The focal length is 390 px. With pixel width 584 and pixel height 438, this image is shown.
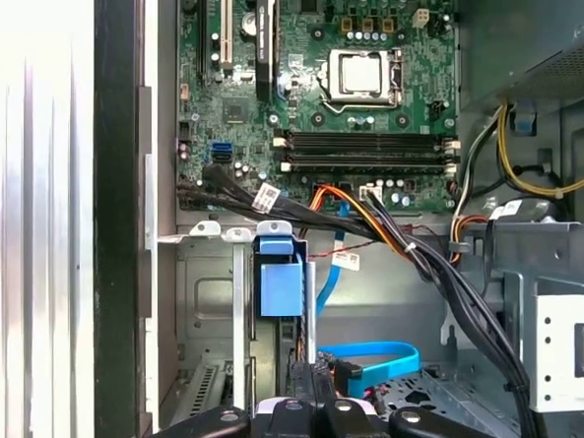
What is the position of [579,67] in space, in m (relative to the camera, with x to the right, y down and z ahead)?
(0.194, -0.102, 0.265)

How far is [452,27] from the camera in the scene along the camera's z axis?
35.2cm

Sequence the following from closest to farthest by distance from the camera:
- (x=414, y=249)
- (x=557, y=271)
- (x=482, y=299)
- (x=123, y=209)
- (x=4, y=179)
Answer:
(x=123, y=209)
(x=557, y=271)
(x=482, y=299)
(x=414, y=249)
(x=4, y=179)

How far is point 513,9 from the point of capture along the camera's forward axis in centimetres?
28.6

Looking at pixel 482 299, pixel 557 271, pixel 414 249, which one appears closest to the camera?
pixel 557 271

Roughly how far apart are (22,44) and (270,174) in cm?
24.7

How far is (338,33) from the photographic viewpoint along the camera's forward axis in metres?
0.345

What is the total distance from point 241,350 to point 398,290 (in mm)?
208

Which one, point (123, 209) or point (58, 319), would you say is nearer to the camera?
point (123, 209)

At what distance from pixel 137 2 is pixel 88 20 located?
0.212m

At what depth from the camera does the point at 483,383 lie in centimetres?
31.2

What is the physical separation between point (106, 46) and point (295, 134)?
7.04 inches

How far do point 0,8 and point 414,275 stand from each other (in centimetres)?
43.8

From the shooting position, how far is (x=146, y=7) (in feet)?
0.601

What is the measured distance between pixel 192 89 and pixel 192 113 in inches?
0.84

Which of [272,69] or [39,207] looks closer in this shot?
[272,69]

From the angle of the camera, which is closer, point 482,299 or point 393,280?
point 482,299

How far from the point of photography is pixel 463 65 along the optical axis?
35.9 centimetres

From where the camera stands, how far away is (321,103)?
0.342 m

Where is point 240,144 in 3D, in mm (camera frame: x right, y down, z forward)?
(-44, -64, 335)

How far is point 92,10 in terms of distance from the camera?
0.175m

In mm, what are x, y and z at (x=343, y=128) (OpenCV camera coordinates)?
(45, -79, 343)

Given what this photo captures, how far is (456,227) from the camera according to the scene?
1.081 feet
